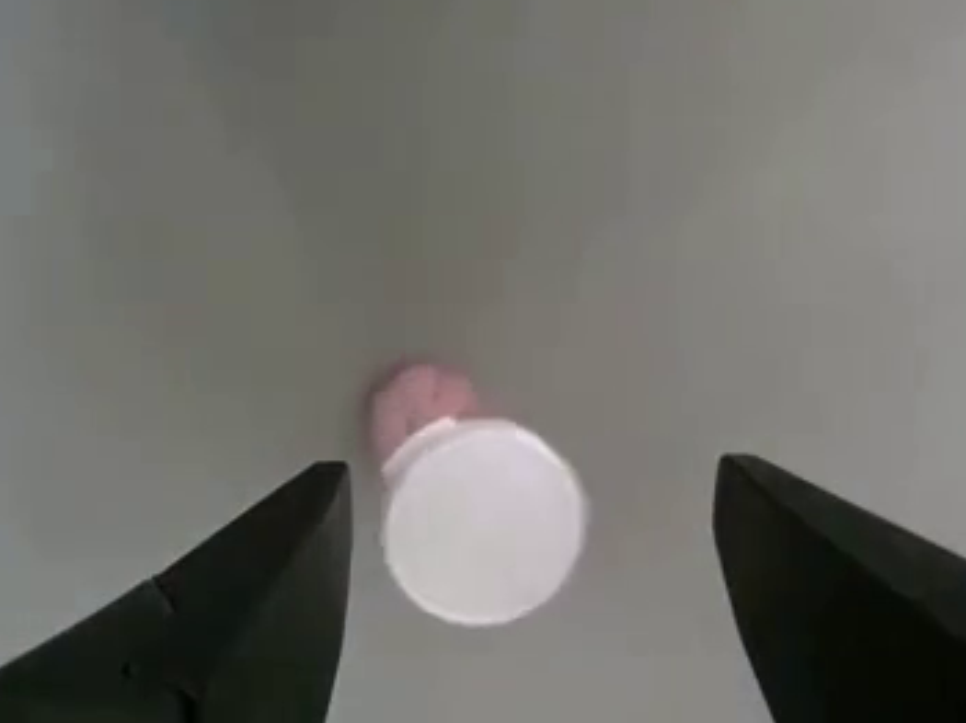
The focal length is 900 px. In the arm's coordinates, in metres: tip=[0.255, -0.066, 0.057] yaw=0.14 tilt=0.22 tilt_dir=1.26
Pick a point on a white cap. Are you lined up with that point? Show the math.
White cap: at (484, 520)
Going straight down, the gripper lands at: (541, 483)
Gap right in the picture ≈ -0.007 m
Gap up in the picture ≈ -0.005 m
Picture right, in the arm's axes = (cos(yaw), sin(yaw)) = (cos(0.14), sin(0.14)) = (0.990, 0.140)
Picture up, in the arm's axes = (-sin(yaw), cos(yaw)) = (-0.140, 0.990)
Move = gap right × picture right + gap up × picture up = -0.007 × (0.990, 0.140) + (-0.005) × (-0.140, 0.990) = (-0.006, -0.006) m
New position = tip + move = (0.255, -0.066) + (-0.006, -0.006) = (0.249, -0.072) m
Distance to move = √((-0.006)² + (-0.006)²) = 0.008 m
Lined up (within 0.02 m)? 0.008 < 0.02, so yes
